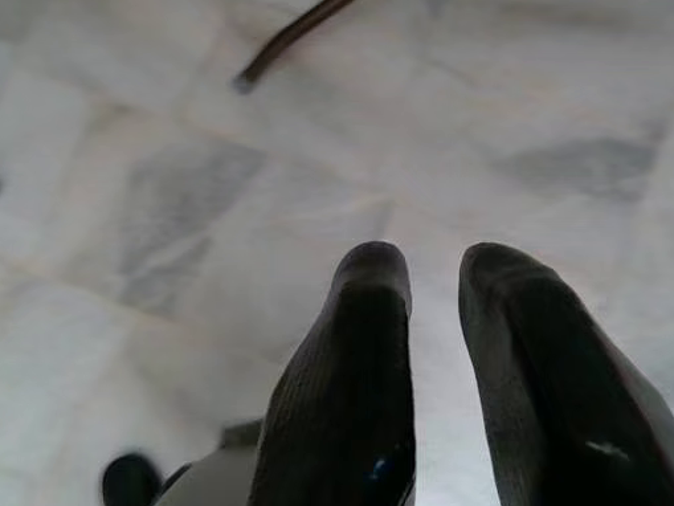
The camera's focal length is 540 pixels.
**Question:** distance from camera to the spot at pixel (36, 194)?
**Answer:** about 30.4 in

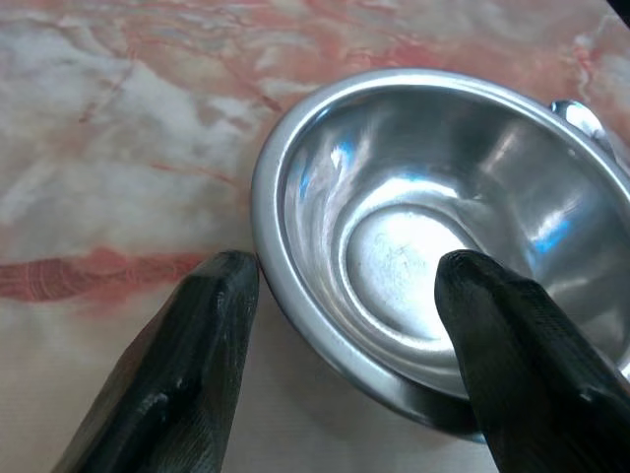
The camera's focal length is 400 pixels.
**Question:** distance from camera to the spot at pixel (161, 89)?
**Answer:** about 7.3 in

